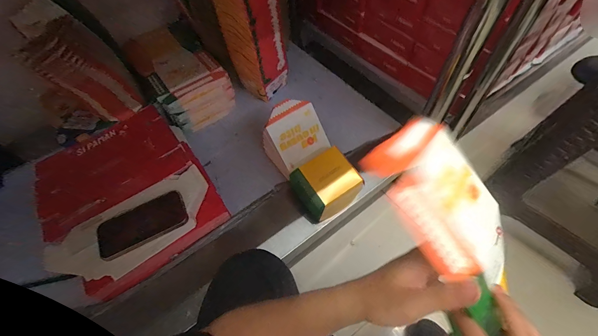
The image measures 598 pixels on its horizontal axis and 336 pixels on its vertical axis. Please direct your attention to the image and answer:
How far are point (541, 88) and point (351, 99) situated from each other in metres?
0.68

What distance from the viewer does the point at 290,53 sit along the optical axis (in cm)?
82.9

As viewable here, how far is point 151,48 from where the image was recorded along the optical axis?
2.302ft

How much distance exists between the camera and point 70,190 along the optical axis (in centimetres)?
58.6

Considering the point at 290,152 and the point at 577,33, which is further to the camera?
the point at 577,33

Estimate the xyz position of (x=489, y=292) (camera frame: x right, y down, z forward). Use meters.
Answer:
(0.174, 0.114, 0.262)

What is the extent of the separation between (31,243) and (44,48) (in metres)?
0.34

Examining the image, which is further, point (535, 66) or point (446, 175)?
point (535, 66)

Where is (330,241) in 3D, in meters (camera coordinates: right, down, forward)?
(0.083, 0.189, 0.742)

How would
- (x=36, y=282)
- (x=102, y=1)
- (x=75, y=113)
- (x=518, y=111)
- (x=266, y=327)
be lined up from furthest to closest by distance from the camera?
(x=518, y=111) → (x=75, y=113) → (x=36, y=282) → (x=102, y=1) → (x=266, y=327)

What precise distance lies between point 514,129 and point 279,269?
835 millimetres

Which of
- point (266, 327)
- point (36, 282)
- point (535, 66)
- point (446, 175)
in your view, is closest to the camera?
point (446, 175)

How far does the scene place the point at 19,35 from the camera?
41.8 centimetres

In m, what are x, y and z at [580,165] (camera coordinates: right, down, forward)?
(0.782, -0.006, 0.796)

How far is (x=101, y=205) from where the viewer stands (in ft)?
1.84

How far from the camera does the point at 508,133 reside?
34.34 inches

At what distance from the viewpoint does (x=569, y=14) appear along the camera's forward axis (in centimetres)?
70.7

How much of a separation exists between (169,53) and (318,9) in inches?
18.90

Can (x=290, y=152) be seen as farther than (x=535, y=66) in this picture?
No

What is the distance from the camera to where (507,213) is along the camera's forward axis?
0.65 metres

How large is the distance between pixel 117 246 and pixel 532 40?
997 mm

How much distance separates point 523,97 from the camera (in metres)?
0.98

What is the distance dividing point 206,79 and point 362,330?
2.219ft
